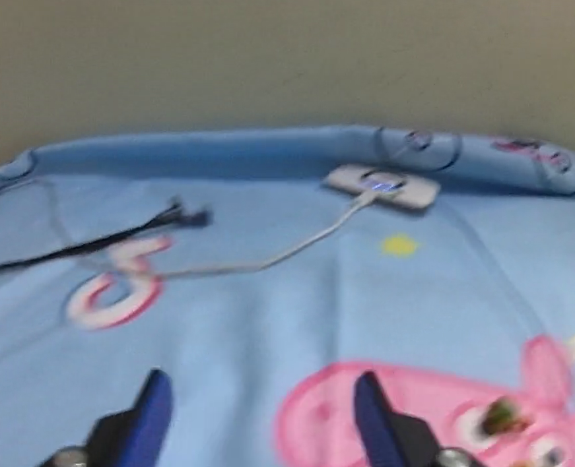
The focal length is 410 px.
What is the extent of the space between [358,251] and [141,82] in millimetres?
265

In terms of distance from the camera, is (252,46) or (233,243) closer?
(233,243)

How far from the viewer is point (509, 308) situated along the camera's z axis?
237mm

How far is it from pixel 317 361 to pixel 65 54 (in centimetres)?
38.1

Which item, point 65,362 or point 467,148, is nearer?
point 65,362

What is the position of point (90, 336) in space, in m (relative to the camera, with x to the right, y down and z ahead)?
(-0.121, 0.061, 0.223)

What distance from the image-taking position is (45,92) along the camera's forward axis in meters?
0.371

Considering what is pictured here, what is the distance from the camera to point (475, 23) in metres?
0.307

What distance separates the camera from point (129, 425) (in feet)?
0.271

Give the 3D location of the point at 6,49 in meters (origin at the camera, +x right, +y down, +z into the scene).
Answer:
(-0.302, -0.218, 0.340)

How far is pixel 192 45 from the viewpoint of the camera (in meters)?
0.345

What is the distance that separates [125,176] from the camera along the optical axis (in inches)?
15.56

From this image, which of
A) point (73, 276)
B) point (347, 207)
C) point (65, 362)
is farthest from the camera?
point (347, 207)

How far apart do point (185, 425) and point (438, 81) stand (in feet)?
1.135

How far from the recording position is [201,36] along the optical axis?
340 mm

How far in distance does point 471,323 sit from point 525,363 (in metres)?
0.043

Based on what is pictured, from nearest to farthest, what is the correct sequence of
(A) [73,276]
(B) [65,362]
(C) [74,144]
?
1. (B) [65,362]
2. (A) [73,276]
3. (C) [74,144]

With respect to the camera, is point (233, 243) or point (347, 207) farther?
point (347, 207)

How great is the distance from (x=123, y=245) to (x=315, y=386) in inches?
7.65

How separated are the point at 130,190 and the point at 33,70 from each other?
0.617 feet

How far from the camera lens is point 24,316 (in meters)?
0.236

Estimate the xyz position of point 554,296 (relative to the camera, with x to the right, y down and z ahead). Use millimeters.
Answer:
(191, 38, 243)

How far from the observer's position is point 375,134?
14.27 inches
